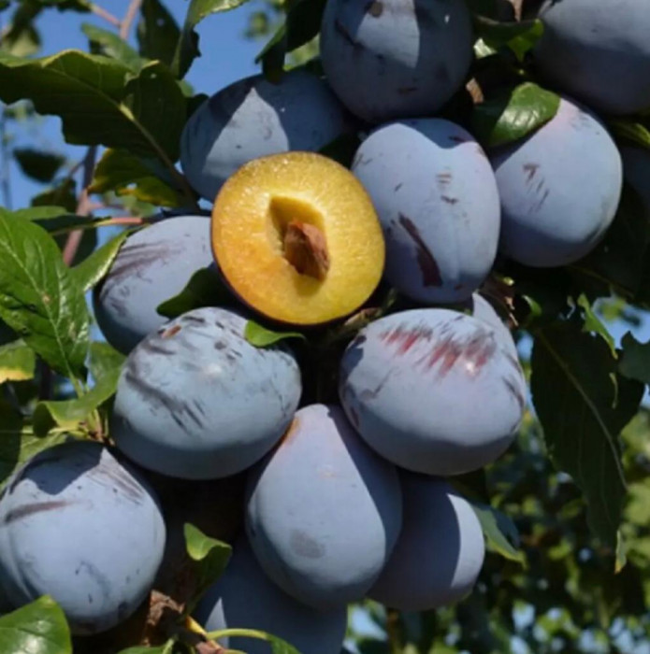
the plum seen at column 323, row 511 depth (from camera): 0.528 m
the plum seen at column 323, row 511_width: 0.040 m
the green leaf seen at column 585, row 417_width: 0.031 m
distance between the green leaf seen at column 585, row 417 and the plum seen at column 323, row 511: 0.132 m
